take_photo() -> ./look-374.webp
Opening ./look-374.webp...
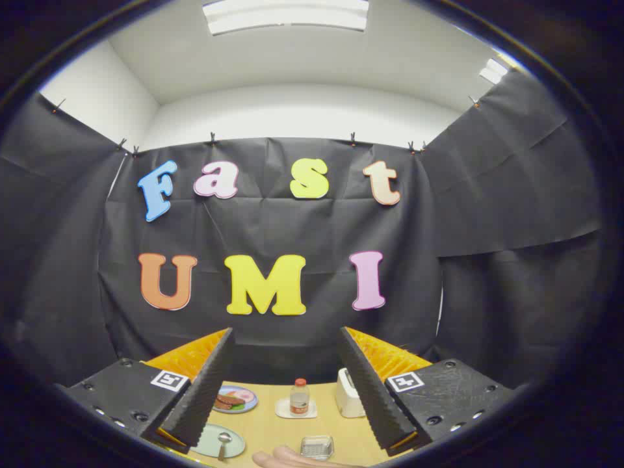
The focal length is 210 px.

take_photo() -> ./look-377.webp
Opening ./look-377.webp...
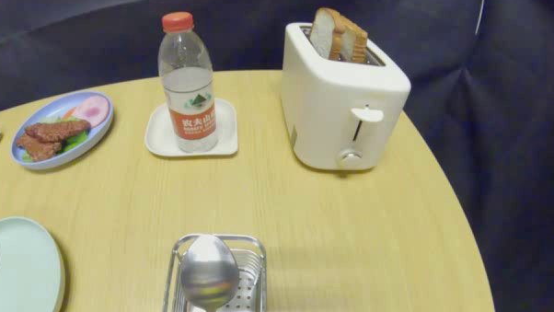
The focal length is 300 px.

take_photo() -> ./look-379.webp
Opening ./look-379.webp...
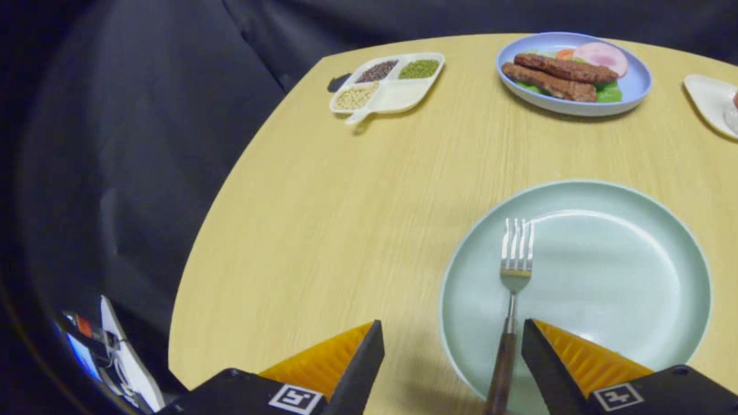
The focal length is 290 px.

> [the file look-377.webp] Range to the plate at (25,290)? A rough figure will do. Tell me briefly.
23 cm, roughly.
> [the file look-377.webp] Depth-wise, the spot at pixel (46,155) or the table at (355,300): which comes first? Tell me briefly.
I'd say the table at (355,300).
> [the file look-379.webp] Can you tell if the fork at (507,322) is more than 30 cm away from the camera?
no
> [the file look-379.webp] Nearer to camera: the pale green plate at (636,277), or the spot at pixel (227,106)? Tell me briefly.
The pale green plate at (636,277), it seems.
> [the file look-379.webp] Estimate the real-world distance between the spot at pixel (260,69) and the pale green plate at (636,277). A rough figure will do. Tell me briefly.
Straight line: 98 cm.
